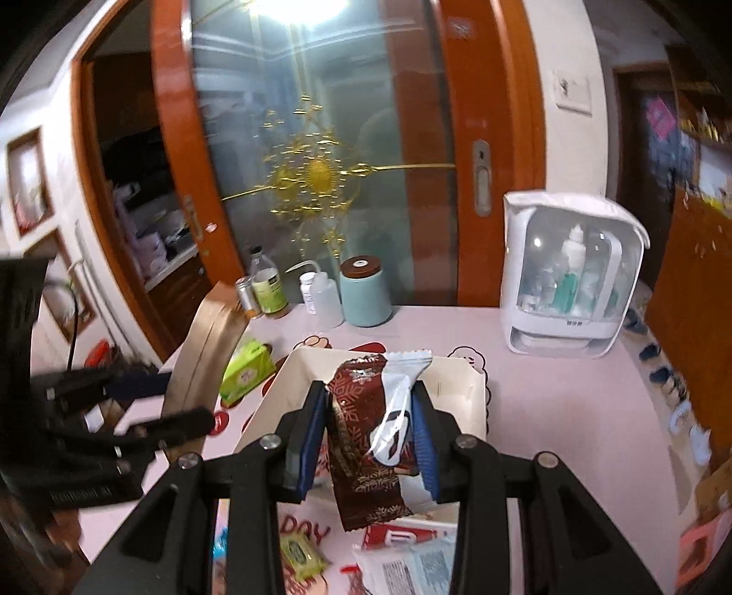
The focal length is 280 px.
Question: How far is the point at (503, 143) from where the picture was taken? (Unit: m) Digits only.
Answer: 0.425

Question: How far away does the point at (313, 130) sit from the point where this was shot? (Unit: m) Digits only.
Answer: 0.510

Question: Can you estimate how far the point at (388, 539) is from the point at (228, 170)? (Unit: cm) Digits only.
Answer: 84.2

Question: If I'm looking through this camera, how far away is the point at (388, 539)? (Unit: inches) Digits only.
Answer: 10.7

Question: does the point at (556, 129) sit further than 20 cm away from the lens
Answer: yes

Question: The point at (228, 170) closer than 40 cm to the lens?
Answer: no

